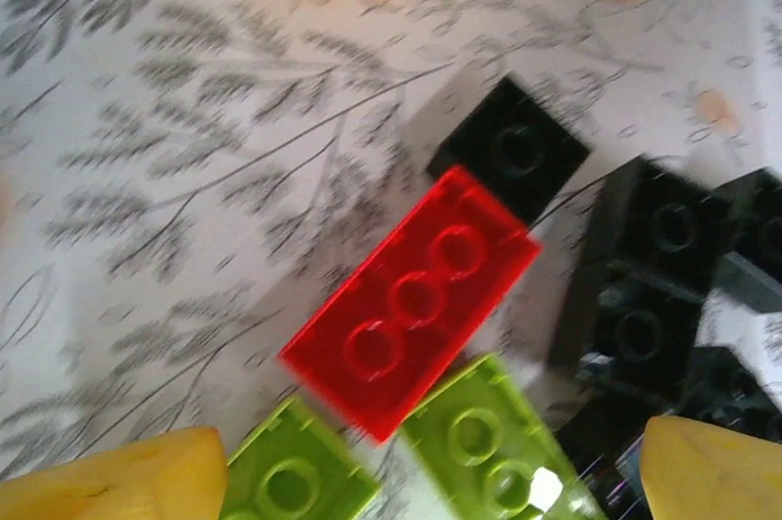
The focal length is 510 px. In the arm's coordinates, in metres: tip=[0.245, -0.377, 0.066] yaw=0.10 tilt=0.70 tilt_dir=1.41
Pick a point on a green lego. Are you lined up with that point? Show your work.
Green lego: at (297, 489)
Where the gripper would land if lowered straight down: (403, 431)
Offset right in the image: about -0.024 m
Offset up in the image: about -0.014 m
Image right, in the arm's axes = (cos(yaw), sin(yaw)) = (cos(0.10), sin(0.10)) = (0.995, 0.100)
Image up, in the arm's axes = (-sin(yaw), cos(yaw)) = (-0.100, 0.995)
Move = offset right * image right + offset up * image up = -0.024 * (0.995, 0.100) + (-0.014) * (-0.100, 0.995) = (-0.022, -0.016) m
New position = tip + move = (0.245, -0.377) + (-0.022, -0.016) = (0.223, -0.393) m
Distance to move = sqrt((-0.022)^2 + (-0.016)^2) = 0.027 m
Lined up (within 0.02 m)? 0.027 >= 0.02, so no
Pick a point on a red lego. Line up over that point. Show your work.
Red lego: at (387, 333)
Where the gripper would land if lowered straight down: (403, 431)
Offset right in the image: about -0.005 m
Offset up in the image: about 0.023 m
Image right, in the arm's axes = (cos(yaw), sin(yaw)) = (cos(0.10), sin(0.10)) = (0.995, 0.100)
Image up, in the arm's axes = (-sin(yaw), cos(yaw)) = (-0.100, 0.995)
Move = offset right * image right + offset up * image up = -0.005 * (0.995, 0.100) + 0.023 * (-0.100, 0.995) = (-0.007, 0.022) m
New position = tip + move = (0.245, -0.377) + (-0.007, 0.022) = (0.238, -0.355) m
Distance to move = sqrt((-0.007)^2 + 0.022^2) = 0.023 m
Lined up to begin with (within 0.02 m)? 0.023 >= 0.02, so no
